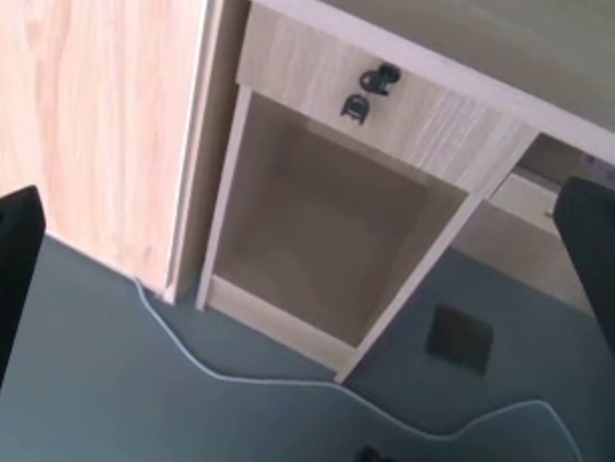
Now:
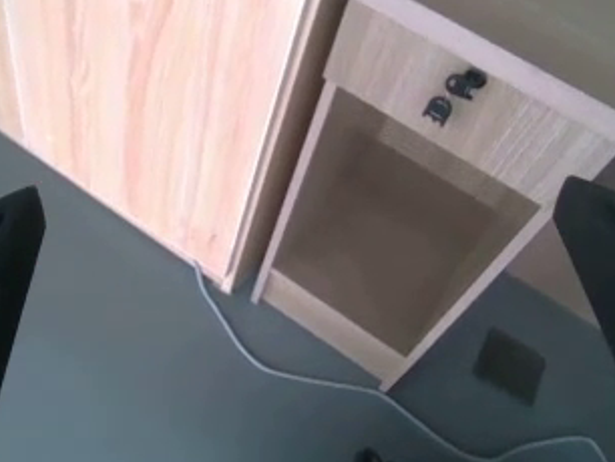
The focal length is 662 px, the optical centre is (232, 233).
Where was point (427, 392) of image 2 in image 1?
[381, 378]
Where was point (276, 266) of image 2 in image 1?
[216, 272]
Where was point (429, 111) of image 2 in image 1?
[347, 110]
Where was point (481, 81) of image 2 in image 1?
[395, 76]
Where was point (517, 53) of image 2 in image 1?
[427, 45]
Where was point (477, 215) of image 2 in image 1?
[411, 197]
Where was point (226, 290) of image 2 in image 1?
[169, 301]
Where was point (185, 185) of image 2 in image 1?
[112, 203]
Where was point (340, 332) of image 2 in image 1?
[289, 330]
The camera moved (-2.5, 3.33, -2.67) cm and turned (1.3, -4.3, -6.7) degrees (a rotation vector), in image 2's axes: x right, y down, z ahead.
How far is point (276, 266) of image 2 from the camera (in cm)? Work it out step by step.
Match in image 1: (216, 272)
Lens distortion: small
Without the rotation = (216, 272) rotated by (-1.3, 4.3, 6.7) degrees = (260, 288)
Disparity in y = 288 − 266 = 22 px
Pixels from centre = 288 − 233 = 55 px
Depth = (focal length × move down − pixels from centre × move ahead) ÷ disparity = (662 × 3.33 − 55 × (-2.67)) ÷ 22 = (2204.46 − (-146.85)) ÷ 22 = 2351.31 ÷ 22 = 106.9 cm
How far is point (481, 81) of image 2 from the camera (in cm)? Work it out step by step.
Match in image 1: (395, 76)
Lens distortion: small
Without the rotation = (395, 76) rotated by (-1.3, 4.3, 6.7) degrees = (465, 112)
Disparity in y = 112 − 81 = 31 px
Pixels from centre = 112 − 233 = -121 px
Depth = (focal length × move down − pixels from centre × move ahead) ÷ disparity = (662 × 3.33 − (-121) × (-2.67)) ÷ 31 = (2204.46 − 323.07) ÷ 31 = 1881.39 ÷ 31 = 60.7 cm
